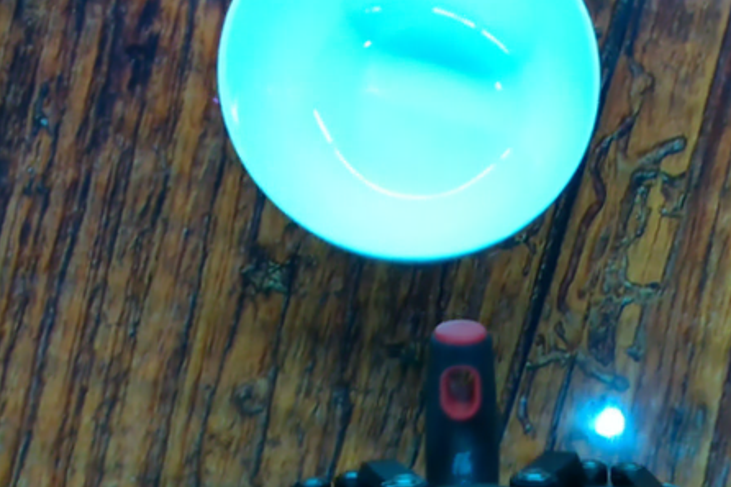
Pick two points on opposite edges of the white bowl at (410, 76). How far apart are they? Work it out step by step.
Physical size ≈ 15.1 cm
Opposite edges: (225, 115), (595, 115)
Size in pixels = 595 − 225 = 370 px
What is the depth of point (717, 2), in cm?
39.4
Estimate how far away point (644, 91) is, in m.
0.388
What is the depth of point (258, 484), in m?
0.360
